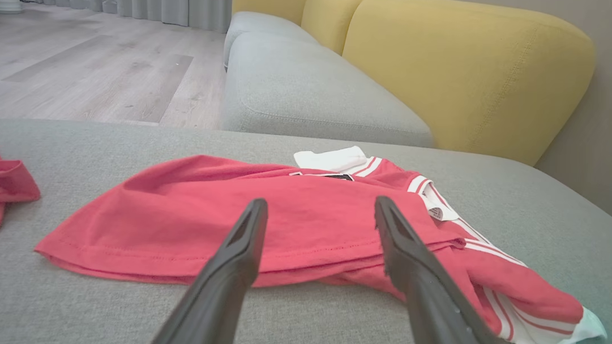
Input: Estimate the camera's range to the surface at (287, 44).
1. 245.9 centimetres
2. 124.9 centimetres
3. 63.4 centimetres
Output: 2
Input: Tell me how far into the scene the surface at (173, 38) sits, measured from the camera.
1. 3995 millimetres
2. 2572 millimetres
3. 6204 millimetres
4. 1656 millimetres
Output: 2
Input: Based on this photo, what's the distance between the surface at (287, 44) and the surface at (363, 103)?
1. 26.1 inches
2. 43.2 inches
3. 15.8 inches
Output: 1
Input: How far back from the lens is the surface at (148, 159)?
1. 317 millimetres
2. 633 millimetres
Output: 1
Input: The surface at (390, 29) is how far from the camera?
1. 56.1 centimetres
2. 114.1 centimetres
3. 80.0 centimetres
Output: 2
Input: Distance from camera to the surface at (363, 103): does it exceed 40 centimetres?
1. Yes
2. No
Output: 1
